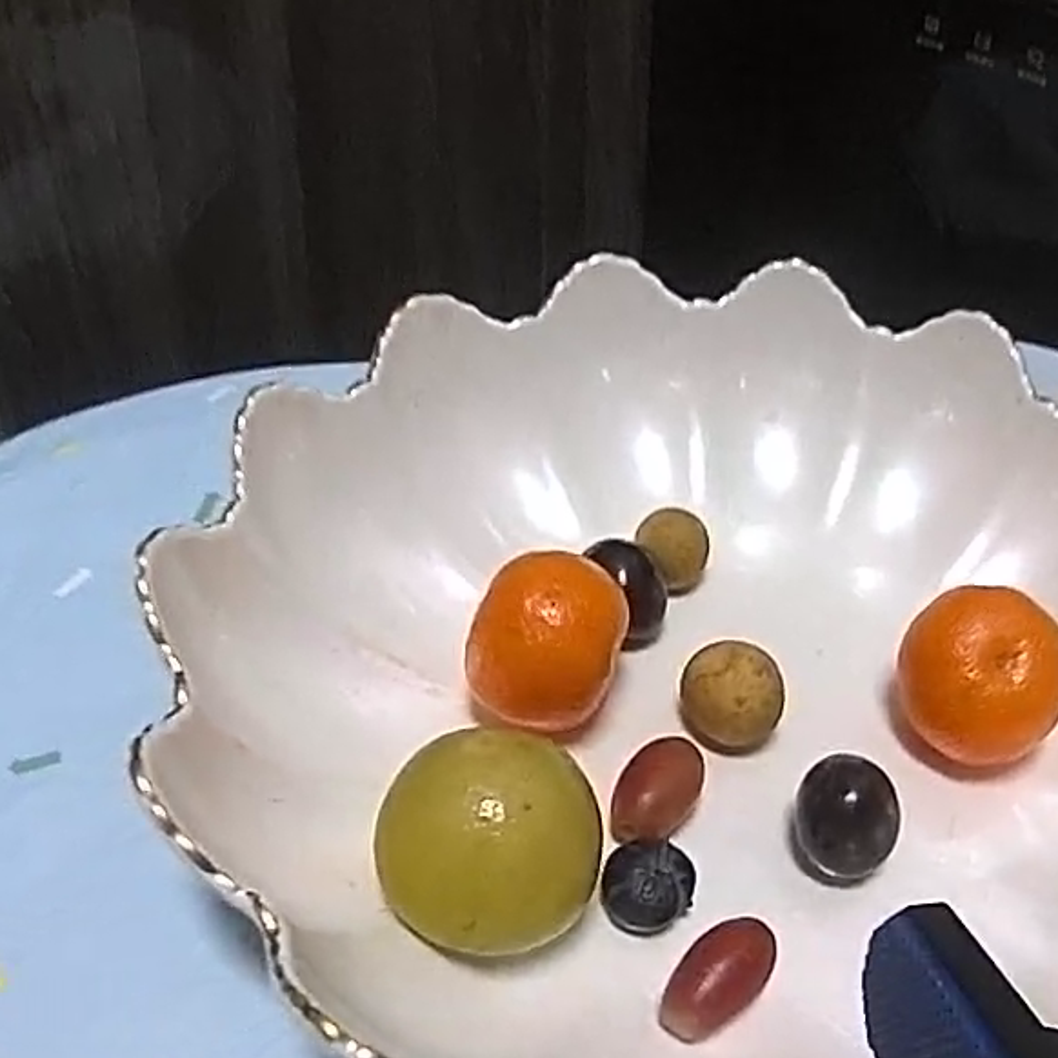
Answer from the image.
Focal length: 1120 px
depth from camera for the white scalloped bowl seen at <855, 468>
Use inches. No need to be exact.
The range from the camera to the white scalloped bowl seen at <855, 468> is 13 in.
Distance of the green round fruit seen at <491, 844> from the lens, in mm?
From the viewpoint of this photo, the green round fruit seen at <491, 844> is 215 mm away.
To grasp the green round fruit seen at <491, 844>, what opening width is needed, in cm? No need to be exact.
The green round fruit seen at <491, 844> measures 5 cm across.
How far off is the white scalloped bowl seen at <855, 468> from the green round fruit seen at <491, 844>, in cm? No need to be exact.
The white scalloped bowl seen at <855, 468> lies at a distance from the green round fruit seen at <491, 844> of about 19 cm.
